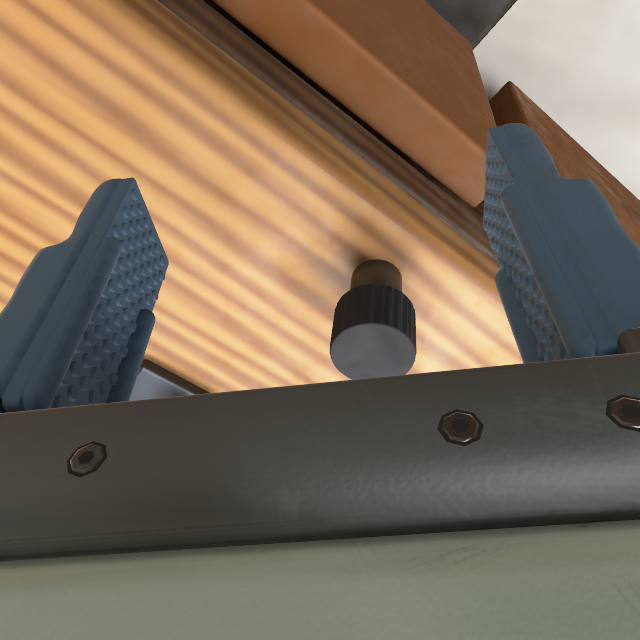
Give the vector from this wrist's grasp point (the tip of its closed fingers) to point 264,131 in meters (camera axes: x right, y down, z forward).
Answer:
(-0.032, -0.081, 0.189)

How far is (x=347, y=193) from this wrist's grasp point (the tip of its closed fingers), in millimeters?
216

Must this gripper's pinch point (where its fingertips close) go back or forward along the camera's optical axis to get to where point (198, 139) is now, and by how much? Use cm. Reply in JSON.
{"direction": "forward", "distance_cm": 19.5}

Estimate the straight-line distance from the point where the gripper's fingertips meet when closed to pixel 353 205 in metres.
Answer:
0.22

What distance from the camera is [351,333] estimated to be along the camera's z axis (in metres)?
0.33

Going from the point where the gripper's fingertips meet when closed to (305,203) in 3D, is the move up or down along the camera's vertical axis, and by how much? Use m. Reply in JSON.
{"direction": "up", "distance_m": 0.044}

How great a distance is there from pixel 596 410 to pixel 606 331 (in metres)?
0.03

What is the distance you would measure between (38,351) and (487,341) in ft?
1.22

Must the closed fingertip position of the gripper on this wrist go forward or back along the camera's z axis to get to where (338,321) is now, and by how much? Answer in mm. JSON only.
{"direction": "forward", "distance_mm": 195}

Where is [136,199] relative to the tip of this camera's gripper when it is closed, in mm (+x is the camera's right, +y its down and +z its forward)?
(-45, 1, -6)

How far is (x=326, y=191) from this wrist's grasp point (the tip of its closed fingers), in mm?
215

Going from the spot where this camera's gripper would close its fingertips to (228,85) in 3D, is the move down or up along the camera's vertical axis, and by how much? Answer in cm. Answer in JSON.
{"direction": "up", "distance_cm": 10.5}

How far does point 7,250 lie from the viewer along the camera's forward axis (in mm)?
419

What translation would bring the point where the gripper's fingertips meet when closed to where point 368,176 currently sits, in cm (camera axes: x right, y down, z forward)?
(3.3, -6.2, 21.9)

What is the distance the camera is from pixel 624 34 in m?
0.96

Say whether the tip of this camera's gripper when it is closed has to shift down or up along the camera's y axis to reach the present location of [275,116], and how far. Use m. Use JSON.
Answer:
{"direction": "up", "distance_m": 0.091}

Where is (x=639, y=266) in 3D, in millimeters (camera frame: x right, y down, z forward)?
(51, -9, 91)

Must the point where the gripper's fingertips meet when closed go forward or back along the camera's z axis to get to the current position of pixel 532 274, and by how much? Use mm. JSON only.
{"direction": "back", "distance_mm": 42}

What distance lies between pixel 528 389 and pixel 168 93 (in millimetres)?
319

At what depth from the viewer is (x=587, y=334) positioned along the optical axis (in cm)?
8.3
